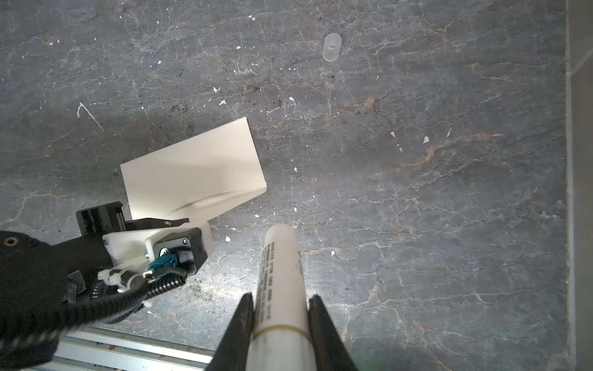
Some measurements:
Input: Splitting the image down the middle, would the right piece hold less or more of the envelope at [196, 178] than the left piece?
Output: less
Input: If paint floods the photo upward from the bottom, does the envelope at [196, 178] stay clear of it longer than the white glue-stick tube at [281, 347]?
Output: yes
